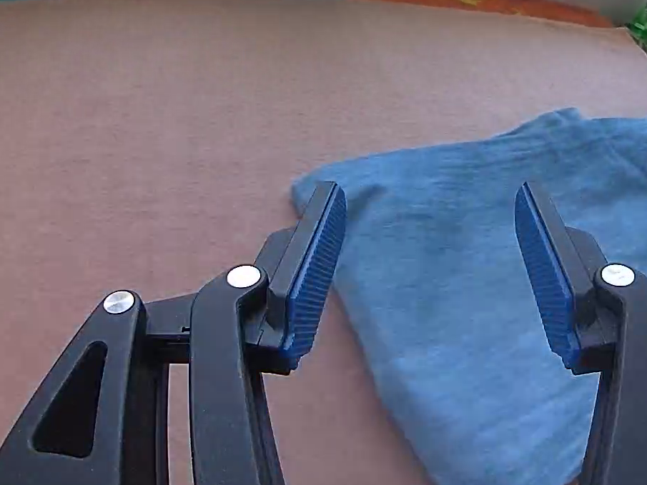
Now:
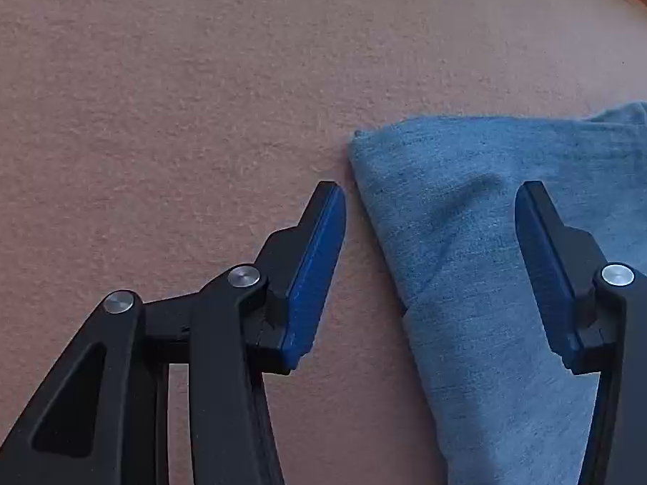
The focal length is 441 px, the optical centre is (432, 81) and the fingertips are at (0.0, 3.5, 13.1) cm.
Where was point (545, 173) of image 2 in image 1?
[438, 181]
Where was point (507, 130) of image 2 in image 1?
[402, 158]
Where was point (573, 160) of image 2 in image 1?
[472, 168]
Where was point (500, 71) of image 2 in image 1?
[414, 123]
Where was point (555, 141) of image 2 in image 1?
[448, 157]
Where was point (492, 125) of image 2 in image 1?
[391, 157]
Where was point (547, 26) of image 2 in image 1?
[462, 77]
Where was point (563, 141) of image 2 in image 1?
[459, 156]
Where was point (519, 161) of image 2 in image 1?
[408, 176]
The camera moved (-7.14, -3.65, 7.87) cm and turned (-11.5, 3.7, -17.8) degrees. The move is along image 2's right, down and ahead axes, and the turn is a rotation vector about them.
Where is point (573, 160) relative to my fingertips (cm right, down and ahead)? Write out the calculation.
Same point in image 1: (472, 168)
Lens distortion: small
Corrected for the turn = (472, 168) rotated by (11.5, -3.7, 17.8) degrees = (429, 83)
Parallax in x = 429 − 573 = -144 px
Pixels from centre = 429 − 432 = -3 px
Depth = (focal length × move right − pixels from centre × move ahead) ÷ parallax = (441 × (-7.14) − (-3) × 7.87) ÷ (-144) = (-3148.74 − (-23.61)) ÷ (-144) = -3125.13 ÷ (-144) = 21.7 cm
Right of the camera ≈ 7.3 cm
Down from the camera ≈ 4.1 cm
Offset = (right, down, depth) − fingertips = (7.3, 4.1, 21.7) − (0.0, 3.5, 13.1) = (7.3, 0.6, 8.6) cm
Between the fingers? no
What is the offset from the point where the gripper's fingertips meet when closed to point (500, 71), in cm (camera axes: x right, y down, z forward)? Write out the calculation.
Same point in image 1: (414, 123)
Lens distortion: small
Corrected for the turn = (414, 123) rotated by (11.5, -3.7, 17.8) degrees = (387, 24)
Parallax in x = 387 − 500 = -113 px
Pixels from centre = 387 − 432 = -45 px
Depth = (focal length × move right − pixels from centre × move ahead) ÷ parallax = (441 × (-7.14) − (-45) × 7.87) ÷ (-113) = (-3148.74 − (-354.15)) ÷ (-113) = -2794.59 ÷ (-113) = 24.7 cm
Right of the camera = (x − centre x) × depth ÷ focal length = (500 − 432) × 24.7 ÷ 441 = 3.8 cm
Down from the camera = (y − centre y) × depth ÷ focal length = (71 − 81) × 24.7 ÷ 441 = -0.6 cm
Offset = (right, down, depth) − fingertips = (3.8, -0.6, 24.7) − (0.0, 3.5, 13.1) = (3.8, -4.1, 11.6) cm
Between the fingers? no
